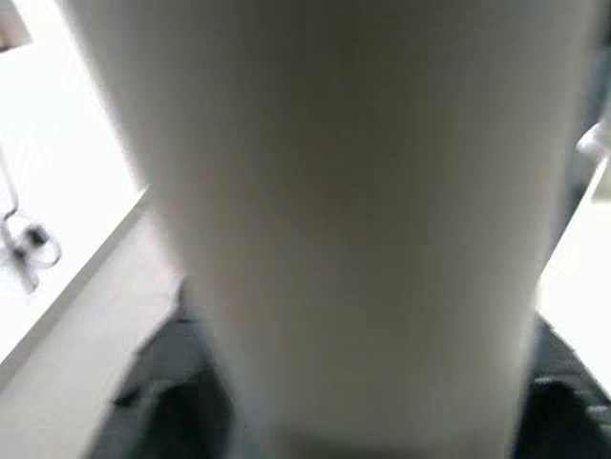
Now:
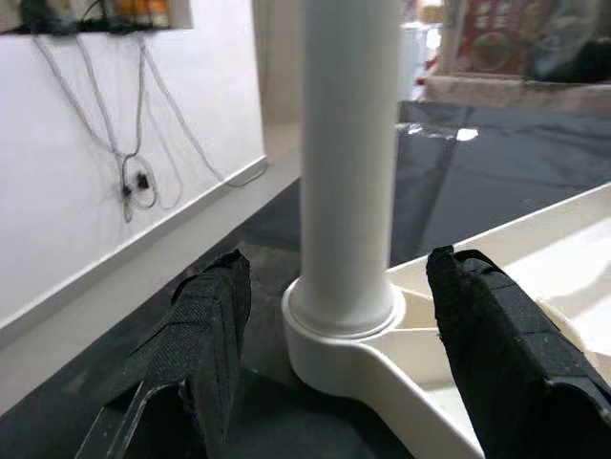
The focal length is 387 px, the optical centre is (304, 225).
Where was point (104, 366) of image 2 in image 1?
out of view
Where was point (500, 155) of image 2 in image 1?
hidden
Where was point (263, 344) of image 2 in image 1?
out of view
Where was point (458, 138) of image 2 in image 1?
hidden
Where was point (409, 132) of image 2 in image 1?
hidden
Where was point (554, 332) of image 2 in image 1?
on the gripper
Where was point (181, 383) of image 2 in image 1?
on the gripper
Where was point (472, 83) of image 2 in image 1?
hidden
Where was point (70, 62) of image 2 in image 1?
out of view
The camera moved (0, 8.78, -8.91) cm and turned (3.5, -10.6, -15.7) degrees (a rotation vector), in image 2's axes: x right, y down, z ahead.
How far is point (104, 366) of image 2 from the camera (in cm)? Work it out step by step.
Match in image 1: out of view, so can't triangulate
Estimated depth ≈ 18.8 cm
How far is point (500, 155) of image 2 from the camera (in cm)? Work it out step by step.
Match in image 1: hidden, so can't triangulate
Estimated depth ≈ 44.6 cm
